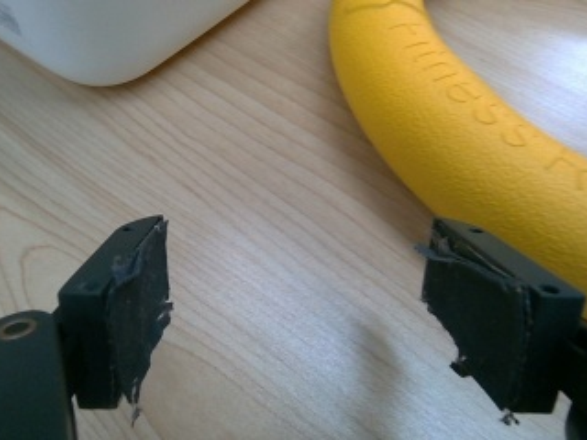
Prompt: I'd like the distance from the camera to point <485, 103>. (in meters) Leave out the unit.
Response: 0.12

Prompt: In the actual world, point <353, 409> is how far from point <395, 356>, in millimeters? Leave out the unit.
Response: 21

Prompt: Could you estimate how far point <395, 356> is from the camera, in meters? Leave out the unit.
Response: 0.13

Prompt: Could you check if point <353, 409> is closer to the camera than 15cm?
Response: Yep.

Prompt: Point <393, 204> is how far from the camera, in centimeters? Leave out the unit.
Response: 15

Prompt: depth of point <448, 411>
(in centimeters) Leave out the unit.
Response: 12

